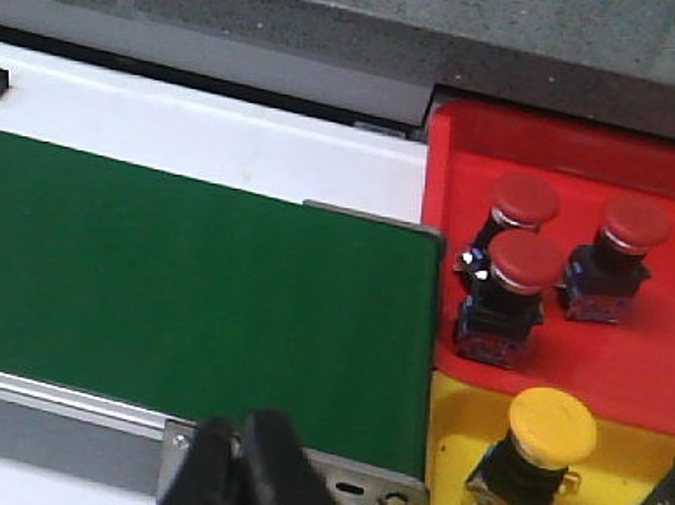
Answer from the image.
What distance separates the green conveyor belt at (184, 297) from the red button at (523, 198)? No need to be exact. approx. 20 cm
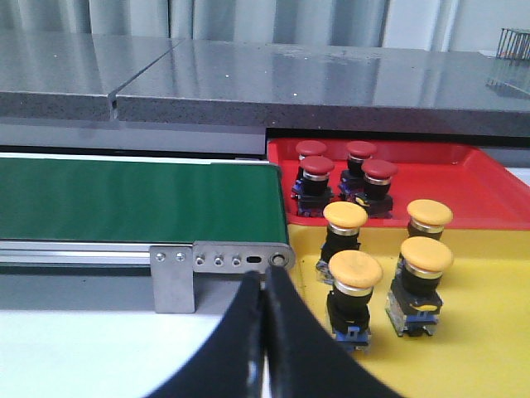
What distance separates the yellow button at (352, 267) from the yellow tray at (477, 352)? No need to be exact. approx. 13 cm
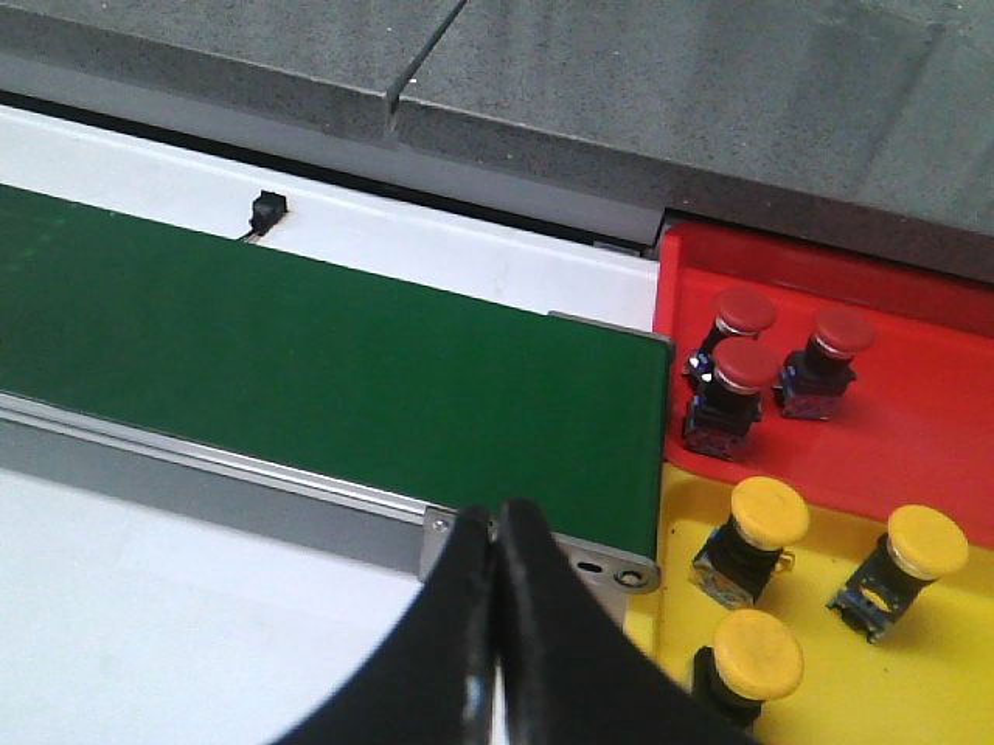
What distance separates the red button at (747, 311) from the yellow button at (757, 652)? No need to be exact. approx. 22 cm
